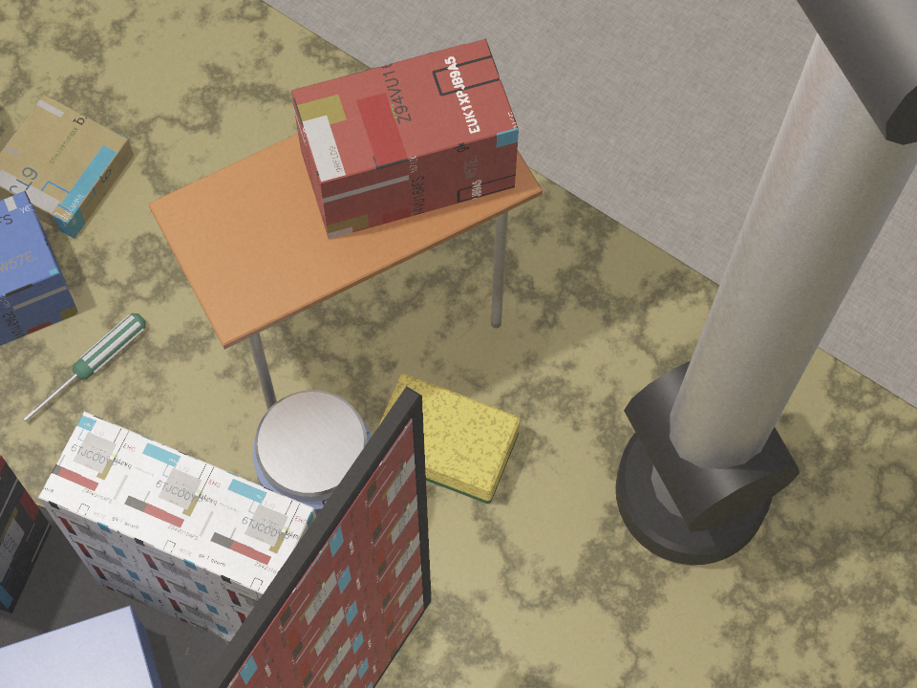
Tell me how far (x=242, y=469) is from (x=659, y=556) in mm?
297

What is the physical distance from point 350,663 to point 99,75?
617 millimetres

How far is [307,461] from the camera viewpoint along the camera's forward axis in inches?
47.72

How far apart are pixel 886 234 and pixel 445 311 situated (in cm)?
117.3

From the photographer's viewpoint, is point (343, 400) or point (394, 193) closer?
point (394, 193)

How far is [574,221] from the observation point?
1411 millimetres

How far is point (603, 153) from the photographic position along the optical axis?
245.5 centimetres

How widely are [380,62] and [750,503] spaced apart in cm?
138.5

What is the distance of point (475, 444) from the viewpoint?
1.313m

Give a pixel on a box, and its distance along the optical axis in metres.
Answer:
(170, 526), 1.111 metres

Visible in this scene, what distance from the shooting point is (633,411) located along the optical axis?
1.225m

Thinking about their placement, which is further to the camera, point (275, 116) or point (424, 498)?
point (275, 116)

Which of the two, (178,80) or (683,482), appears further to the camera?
(178,80)

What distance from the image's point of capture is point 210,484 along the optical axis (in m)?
1.120

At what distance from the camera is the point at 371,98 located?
3.654 ft

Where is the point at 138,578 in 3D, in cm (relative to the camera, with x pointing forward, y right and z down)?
(122.3, -20.5, 15.0)

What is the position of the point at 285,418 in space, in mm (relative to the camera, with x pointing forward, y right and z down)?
(1223, -111, 47)

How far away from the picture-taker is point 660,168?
96.36 inches
